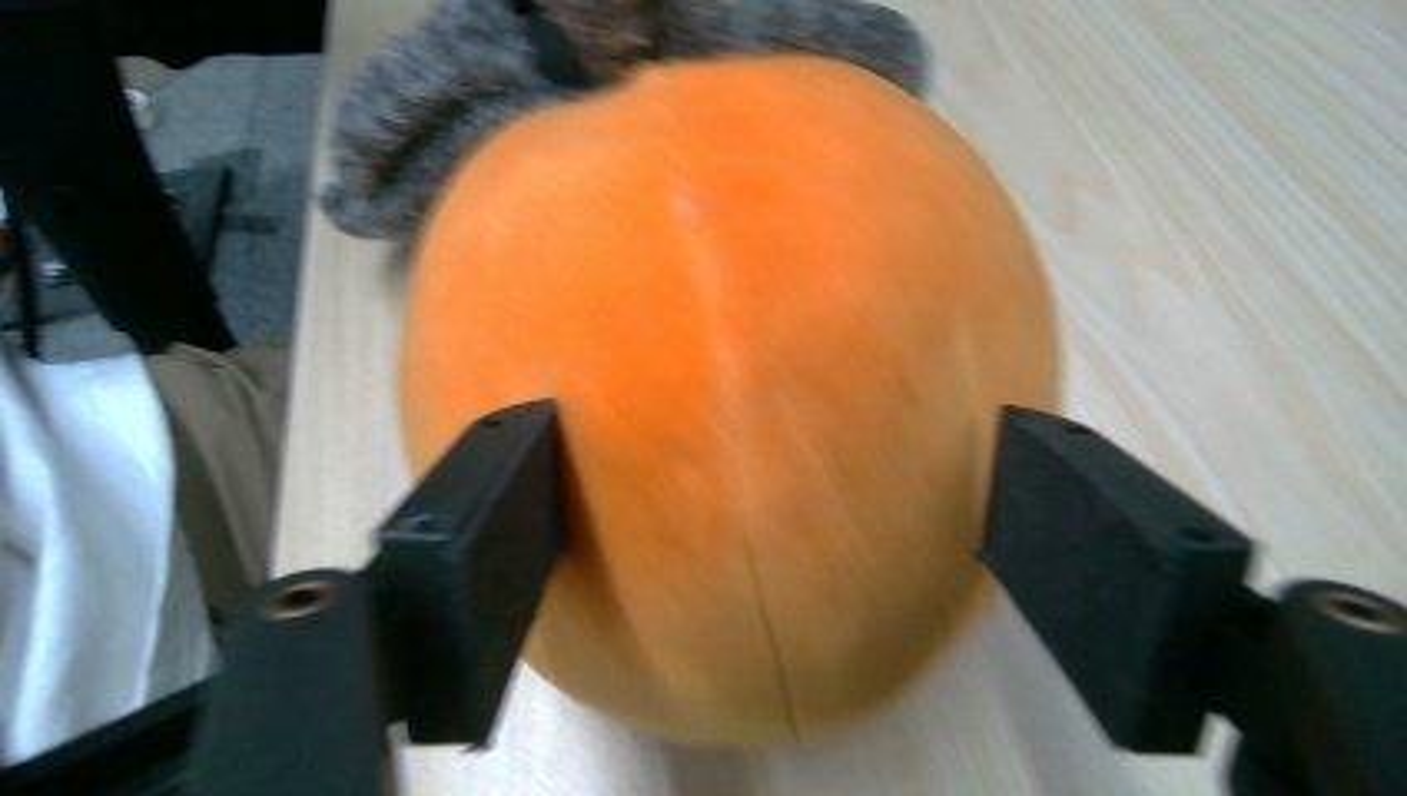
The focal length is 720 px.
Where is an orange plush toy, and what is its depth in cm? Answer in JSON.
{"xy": [725, 263], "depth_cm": 8.5}
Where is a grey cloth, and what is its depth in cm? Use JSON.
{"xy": [456, 77], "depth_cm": 16.3}
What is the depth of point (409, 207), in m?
0.189
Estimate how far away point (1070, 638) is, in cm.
8.0
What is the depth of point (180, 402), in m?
0.283
